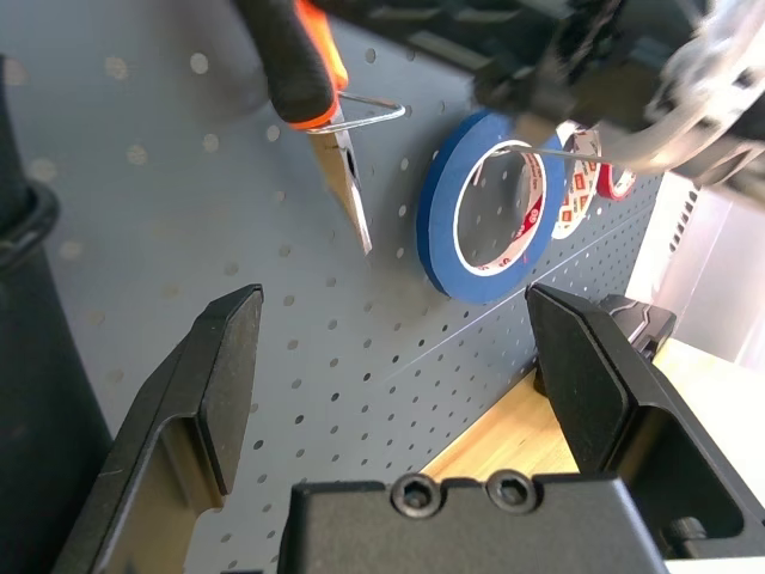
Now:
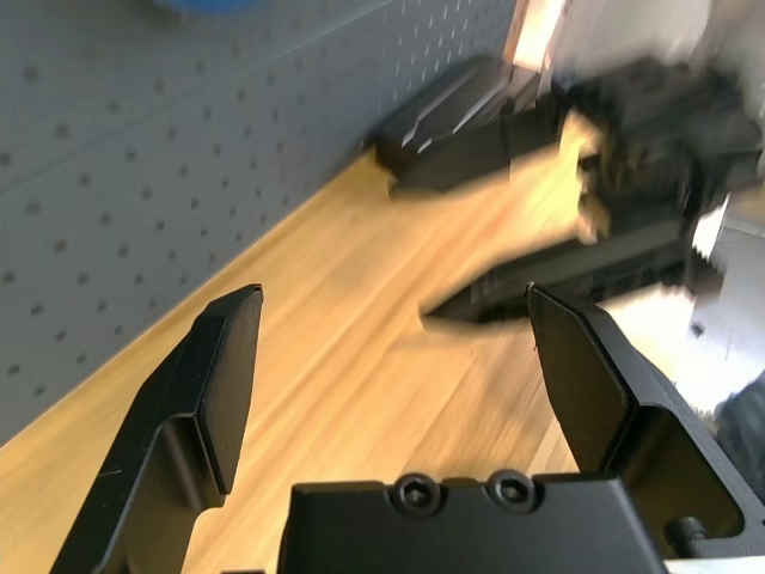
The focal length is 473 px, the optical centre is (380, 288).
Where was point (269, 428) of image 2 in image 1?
out of view
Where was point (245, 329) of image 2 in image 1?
on the gripper
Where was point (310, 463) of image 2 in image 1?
out of view
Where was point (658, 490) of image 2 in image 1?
on the gripper
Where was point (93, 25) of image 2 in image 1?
[404, 309]
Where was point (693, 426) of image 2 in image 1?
on the gripper
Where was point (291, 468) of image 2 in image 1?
out of view
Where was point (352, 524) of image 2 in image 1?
on the gripper
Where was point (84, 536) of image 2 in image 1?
on the gripper
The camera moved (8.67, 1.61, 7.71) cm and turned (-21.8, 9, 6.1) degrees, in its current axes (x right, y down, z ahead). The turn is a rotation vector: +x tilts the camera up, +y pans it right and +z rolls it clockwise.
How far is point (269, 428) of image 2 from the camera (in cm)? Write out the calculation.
In image 1: out of view, so can't triangulate
Estimated depth ≈ 30.6 cm
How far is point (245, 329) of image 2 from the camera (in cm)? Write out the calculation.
In image 1: it moves with the camera, so can't triangulate
Estimated depth ≈ 11.1 cm
